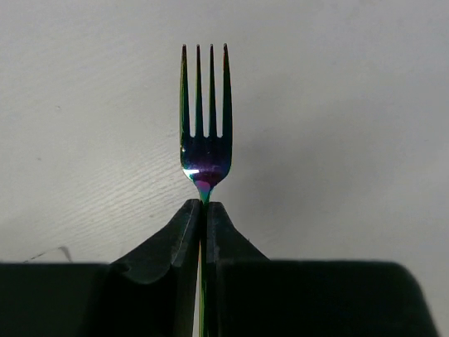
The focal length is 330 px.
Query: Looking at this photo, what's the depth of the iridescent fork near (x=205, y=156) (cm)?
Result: Depth: 14.2 centimetres.
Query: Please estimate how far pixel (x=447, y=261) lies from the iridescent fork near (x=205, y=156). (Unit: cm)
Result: I'd say 19.6 centimetres.
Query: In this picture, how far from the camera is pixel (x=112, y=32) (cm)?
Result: The depth is 22.5 centimetres.
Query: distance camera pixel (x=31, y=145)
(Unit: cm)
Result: It's 22.4 centimetres away.
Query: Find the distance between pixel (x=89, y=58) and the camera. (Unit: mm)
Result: Its depth is about 224 millimetres.
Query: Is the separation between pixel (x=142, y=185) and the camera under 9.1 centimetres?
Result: Nope
